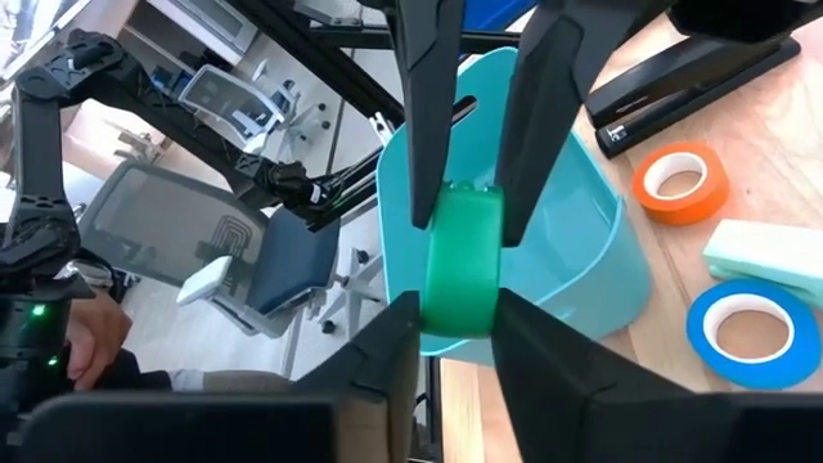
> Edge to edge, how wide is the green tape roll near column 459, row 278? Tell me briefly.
About 1.6 centimetres, judging by the image.
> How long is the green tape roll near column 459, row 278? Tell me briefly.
It measures roughly 3.6 centimetres.
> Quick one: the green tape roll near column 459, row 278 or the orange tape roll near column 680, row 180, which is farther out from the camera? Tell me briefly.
the orange tape roll
